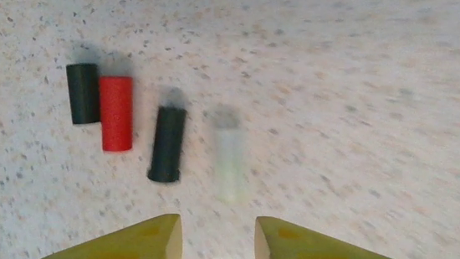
Q1. If the wrist camera were aimed at the blurred whitish cap at [228, 164], which way should it pan to aim at the black cap at [81, 94], right or left?
A1. left

Q2. Using screen coordinates where y increases downward, is the dy needed to move a cursor from the red cap at [116, 113] to the blurred whitish cap at [228, 164] negative or positive?
A2. positive

Q3. For someone opposite the camera, to bring the blurred whitish cap at [228, 164] closer to the black cap at [81, 94], should I say move it to your left or right?
A3. right

Q4. Scanning the photo bottom row first and moving up, which gets encountered later, the black cap at [81, 94] or the blurred whitish cap at [228, 164]?
A4. the black cap

